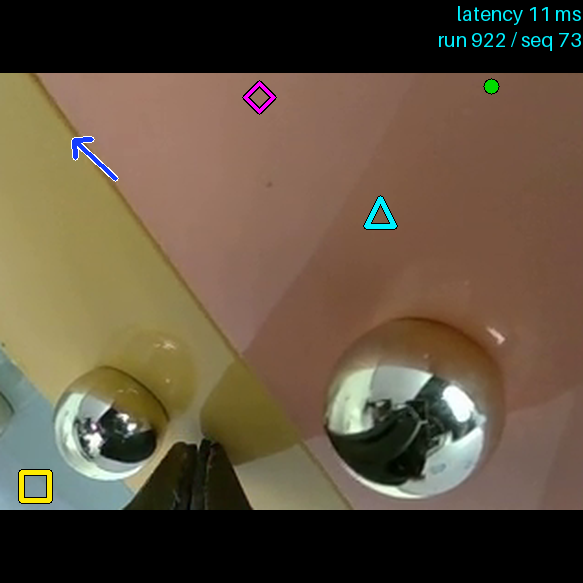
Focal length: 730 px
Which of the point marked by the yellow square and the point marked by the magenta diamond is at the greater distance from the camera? the point marked by the yellow square
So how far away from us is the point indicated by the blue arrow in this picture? 111 mm
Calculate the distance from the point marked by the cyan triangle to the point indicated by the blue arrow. 49 mm
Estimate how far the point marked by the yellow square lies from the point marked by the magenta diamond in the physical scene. 220 mm
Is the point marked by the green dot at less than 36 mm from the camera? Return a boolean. false
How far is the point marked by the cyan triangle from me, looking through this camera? 94 mm
